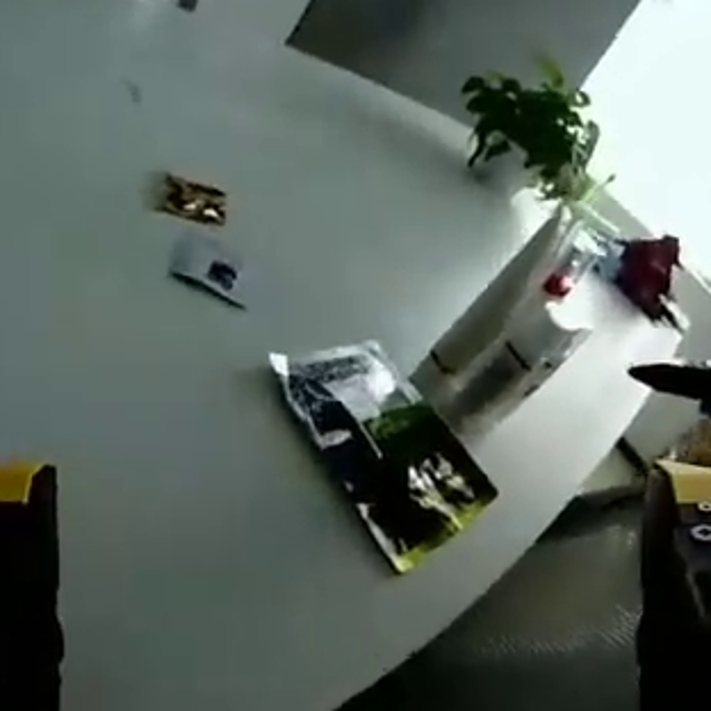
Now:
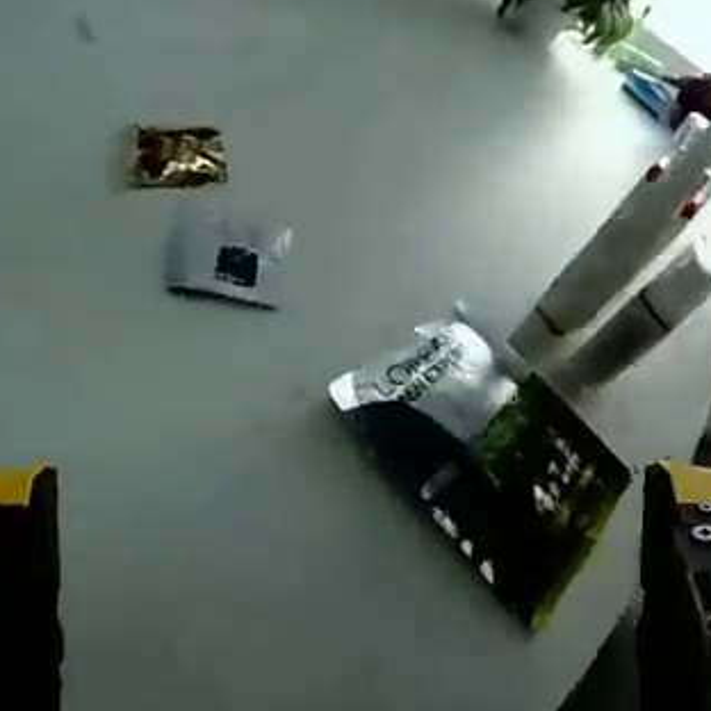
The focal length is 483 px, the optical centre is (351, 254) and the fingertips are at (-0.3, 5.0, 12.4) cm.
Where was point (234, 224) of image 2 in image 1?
[225, 250]
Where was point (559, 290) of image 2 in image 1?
[448, 337]
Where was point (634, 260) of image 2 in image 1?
[504, 315]
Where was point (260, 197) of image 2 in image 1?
[249, 240]
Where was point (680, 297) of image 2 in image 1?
[538, 345]
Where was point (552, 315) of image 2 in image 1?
[441, 356]
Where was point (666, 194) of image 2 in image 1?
[528, 262]
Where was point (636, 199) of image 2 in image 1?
[510, 268]
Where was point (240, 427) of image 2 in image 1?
[203, 379]
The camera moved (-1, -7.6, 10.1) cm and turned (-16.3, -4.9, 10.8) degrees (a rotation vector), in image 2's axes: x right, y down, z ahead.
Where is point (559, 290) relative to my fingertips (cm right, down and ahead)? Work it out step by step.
Match in image 1: (448, 337)
Lens distortion: large, but it mostly cancels out here
With the camera's turn undone = (448, 337) rotated by (16.3, 4.9, -10.8) degrees = (493, 176)
Parallax in y = 176 − 290 = -114 px
Pixels from centre = 176 − 254 = -78 px
Depth = (focal length × move down − pixels from centre × move ahead) / parallax = (483 × (-7.6) − (-78) × 10.1) / (-114) = (-3670.8 − (-787.8)) / (-114) = -2883 / (-114) = 25.3 cm
Right of the camera ≈ 11.7 cm
Down from the camera ≈ 2.0 cm
Offset = (right, down, depth) − fingertips = (11.7, 2.0, 25.3) − (-0.3, 5.0, 12.4) = (12.0, -3.0, 12.9) cm
Between the fingers? no
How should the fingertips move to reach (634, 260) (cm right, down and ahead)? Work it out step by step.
Match in image 1: (504, 315)
Lens distortion: large, but it mostly cancels out here
With the camera's turn undone = (504, 315) rotated by (16.3, 4.9, -10.8) degrees = (549, 142)
Parallax in y = 142 − 260 = -118 px
Pixels from centre = 142 − 254 = -112 px
Depth = (focal length × move down − pixels from centre × move ahead) / parallax = (483 × (-7.6) − (-112) × 10.1) / (-118) = (-3670.8 − (-1131.2)) / (-118) = -2539.6 / (-118) = 21.5 cm
Right of the camera ≈ 14.4 cm
Down from the camera ≈ 0.3 cm
Offset = (right, down, depth) − fingertips = (14.4, 0.3, 21.5) − (-0.3, 5.0, 12.4) = (14.7, -4.7, 9.1) cm
Between the fingers? no
